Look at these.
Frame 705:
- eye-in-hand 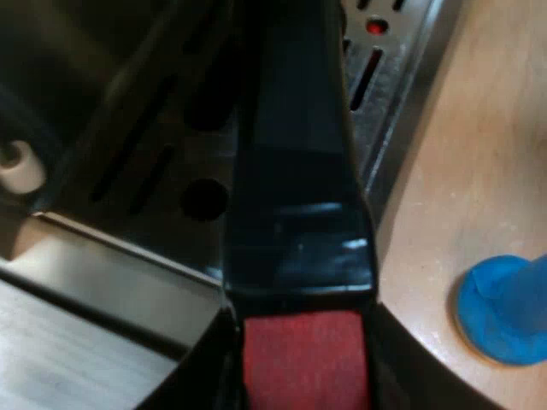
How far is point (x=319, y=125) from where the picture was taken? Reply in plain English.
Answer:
97 millimetres or so.
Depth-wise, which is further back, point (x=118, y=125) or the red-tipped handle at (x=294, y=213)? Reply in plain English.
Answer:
Looks like point (x=118, y=125).
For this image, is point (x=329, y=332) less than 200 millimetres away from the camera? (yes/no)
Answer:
Yes.
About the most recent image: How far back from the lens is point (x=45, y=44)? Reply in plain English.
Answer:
Its depth is about 174 millimetres.
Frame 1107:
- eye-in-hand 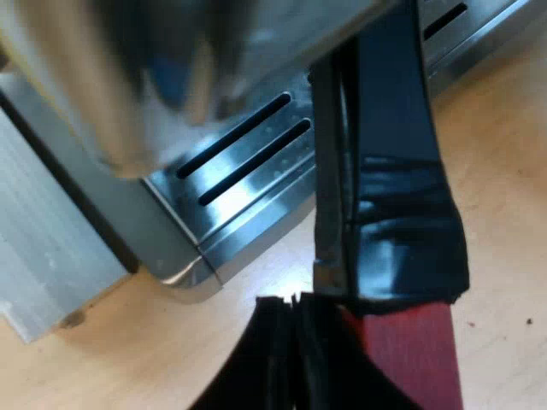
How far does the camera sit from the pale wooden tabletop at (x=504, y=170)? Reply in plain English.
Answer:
Somewhere near 330 millimetres.
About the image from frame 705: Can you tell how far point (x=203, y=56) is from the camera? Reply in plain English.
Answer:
It's about 231 millimetres away.
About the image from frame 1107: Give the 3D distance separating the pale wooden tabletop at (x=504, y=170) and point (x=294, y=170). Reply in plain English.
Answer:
About 161 millimetres, straight-line.
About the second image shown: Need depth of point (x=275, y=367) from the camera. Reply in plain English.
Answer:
Approximately 85 millimetres.
